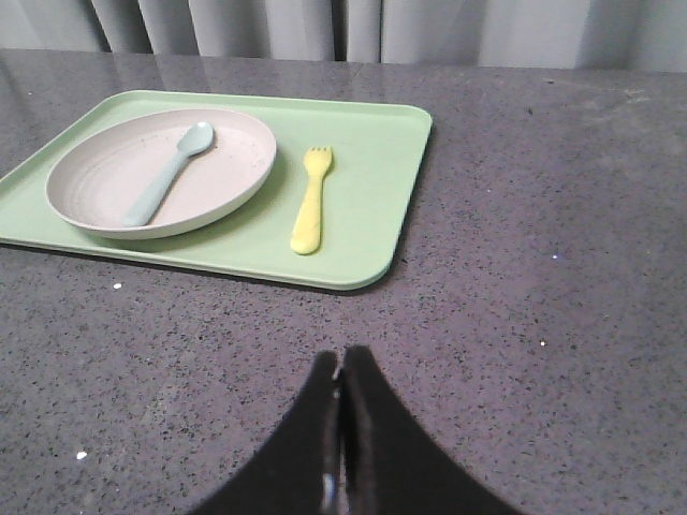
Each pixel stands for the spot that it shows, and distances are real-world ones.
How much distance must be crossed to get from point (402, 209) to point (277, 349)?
6.06 inches

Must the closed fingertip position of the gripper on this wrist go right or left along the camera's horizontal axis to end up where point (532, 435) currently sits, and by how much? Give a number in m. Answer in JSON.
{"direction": "right", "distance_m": 0.099}

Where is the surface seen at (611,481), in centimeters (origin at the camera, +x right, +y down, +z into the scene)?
(13.3, 11.5, 26.1)

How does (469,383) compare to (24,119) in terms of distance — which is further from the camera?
(24,119)

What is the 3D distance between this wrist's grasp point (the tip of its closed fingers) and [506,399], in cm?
21.0

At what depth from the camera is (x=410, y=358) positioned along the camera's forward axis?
32.4cm

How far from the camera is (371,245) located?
1.317 feet

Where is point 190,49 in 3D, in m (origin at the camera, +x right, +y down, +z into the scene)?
(-0.217, -0.283, 0.771)

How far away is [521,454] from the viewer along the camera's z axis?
0.274 meters

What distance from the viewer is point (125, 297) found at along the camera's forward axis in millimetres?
383

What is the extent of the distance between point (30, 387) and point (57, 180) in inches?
7.97

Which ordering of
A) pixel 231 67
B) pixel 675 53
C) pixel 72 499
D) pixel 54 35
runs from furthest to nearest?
pixel 54 35
pixel 231 67
pixel 675 53
pixel 72 499

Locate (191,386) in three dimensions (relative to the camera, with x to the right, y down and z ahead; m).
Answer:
(-0.090, 0.085, 0.320)

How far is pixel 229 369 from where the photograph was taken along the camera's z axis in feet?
1.076

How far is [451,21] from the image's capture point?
64.1 centimetres

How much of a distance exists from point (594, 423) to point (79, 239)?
1.279 feet

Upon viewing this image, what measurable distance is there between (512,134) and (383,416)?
0.479 m

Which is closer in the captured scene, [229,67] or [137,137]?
[137,137]

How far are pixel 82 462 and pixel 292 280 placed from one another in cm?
16.2

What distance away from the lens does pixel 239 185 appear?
0.470m

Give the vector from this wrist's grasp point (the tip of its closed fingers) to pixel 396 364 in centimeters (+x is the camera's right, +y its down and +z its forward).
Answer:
(3.1, 4.0, 20.5)

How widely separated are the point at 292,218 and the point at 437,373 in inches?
7.24

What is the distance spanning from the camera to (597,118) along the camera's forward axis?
0.526 metres

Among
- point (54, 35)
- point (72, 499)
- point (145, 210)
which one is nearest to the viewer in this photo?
point (72, 499)

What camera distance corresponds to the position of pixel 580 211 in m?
0.418

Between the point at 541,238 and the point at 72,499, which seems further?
the point at 541,238

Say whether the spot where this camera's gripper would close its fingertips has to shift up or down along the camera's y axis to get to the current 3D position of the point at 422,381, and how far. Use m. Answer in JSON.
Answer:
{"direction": "down", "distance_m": 0.048}
